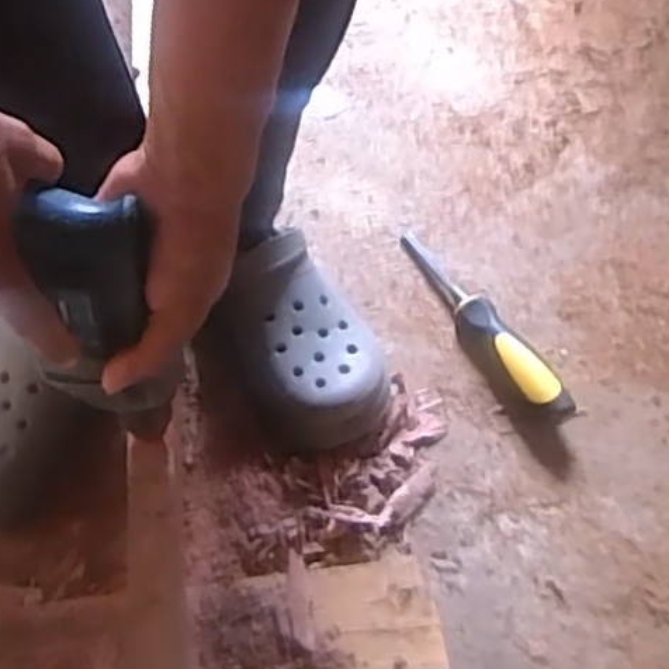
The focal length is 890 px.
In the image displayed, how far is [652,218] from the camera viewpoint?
894mm

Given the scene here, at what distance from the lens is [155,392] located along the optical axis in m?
0.490

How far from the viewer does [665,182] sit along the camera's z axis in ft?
3.044

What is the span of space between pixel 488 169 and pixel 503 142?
44 mm

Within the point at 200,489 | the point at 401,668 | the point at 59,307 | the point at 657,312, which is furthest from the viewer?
the point at 657,312

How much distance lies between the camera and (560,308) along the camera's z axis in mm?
827

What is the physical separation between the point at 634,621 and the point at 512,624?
0.281ft

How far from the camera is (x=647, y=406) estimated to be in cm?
78.1

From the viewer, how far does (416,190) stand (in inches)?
35.75

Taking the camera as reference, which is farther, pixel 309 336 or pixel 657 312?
pixel 657 312

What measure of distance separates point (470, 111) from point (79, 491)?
1.905 ft

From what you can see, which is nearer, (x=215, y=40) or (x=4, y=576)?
(x=215, y=40)

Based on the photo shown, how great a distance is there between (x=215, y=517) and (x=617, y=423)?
13.34 inches

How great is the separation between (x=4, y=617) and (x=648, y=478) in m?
0.502

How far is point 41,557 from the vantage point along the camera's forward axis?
0.653 metres

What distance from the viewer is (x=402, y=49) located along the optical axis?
103.3 centimetres

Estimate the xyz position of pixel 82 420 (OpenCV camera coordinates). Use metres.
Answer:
(-0.201, 0.069, 0.692)

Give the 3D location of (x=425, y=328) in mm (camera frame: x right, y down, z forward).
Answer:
(78, -6, 812)

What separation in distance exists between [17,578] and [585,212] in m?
0.616

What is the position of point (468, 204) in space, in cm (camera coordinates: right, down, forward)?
(12.9, -12.8, 89.8)

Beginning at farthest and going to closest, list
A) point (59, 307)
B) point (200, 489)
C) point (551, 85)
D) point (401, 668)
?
point (551, 85) > point (200, 489) > point (401, 668) > point (59, 307)

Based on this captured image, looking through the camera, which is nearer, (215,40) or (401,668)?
(215,40)

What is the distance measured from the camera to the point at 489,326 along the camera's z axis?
783 millimetres
